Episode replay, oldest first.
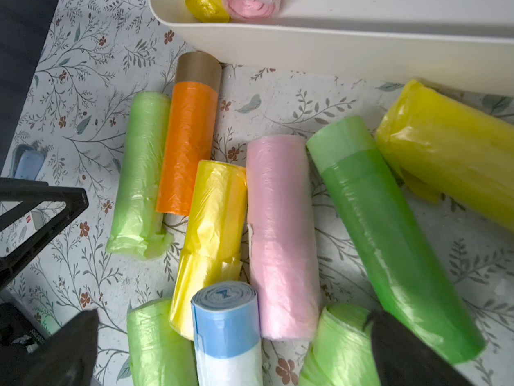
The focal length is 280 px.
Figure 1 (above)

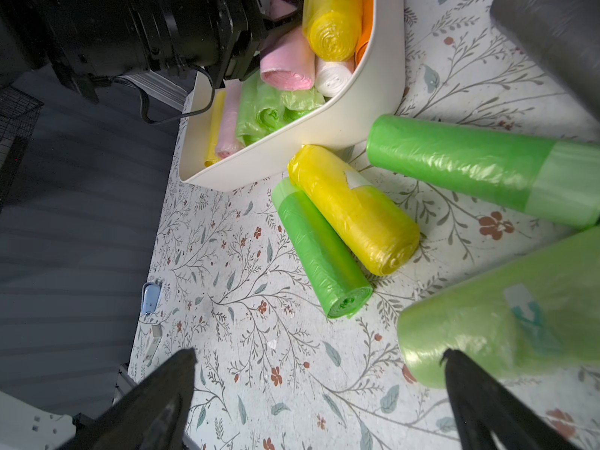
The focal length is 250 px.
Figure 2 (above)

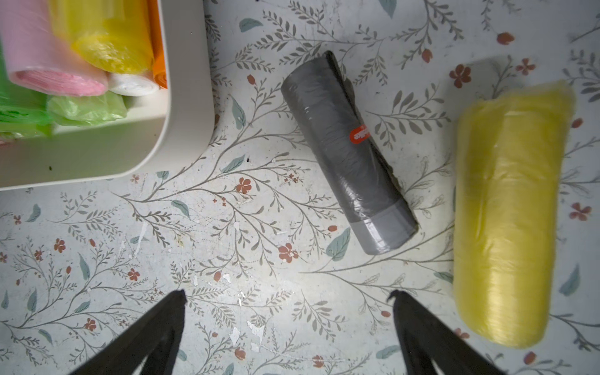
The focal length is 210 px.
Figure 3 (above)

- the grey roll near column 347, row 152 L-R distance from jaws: 0.042 meters right
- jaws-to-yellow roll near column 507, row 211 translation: 0.143 meters right, 0.010 meters up, 0.056 meters forward
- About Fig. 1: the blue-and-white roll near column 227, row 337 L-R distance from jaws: 0.006 meters left
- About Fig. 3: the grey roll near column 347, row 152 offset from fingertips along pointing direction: 0.089 meters
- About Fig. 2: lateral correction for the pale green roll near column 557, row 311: Right
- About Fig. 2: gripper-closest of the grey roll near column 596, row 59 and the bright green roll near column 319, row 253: The bright green roll
